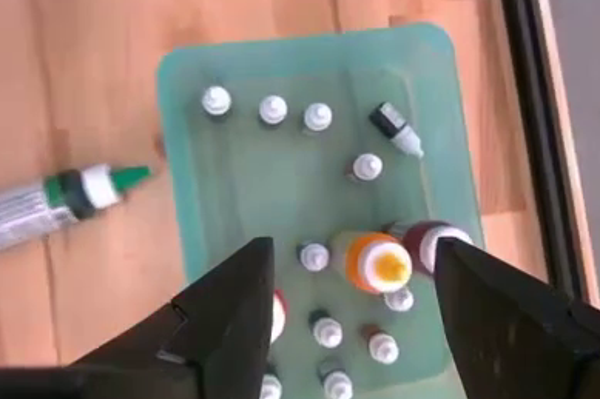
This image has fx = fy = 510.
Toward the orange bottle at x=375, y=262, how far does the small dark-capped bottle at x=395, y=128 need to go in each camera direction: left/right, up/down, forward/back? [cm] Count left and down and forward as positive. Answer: (2.4, 8.2, -9.0)
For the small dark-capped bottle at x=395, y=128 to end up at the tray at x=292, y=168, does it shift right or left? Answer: left
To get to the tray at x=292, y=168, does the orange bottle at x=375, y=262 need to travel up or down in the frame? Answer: up
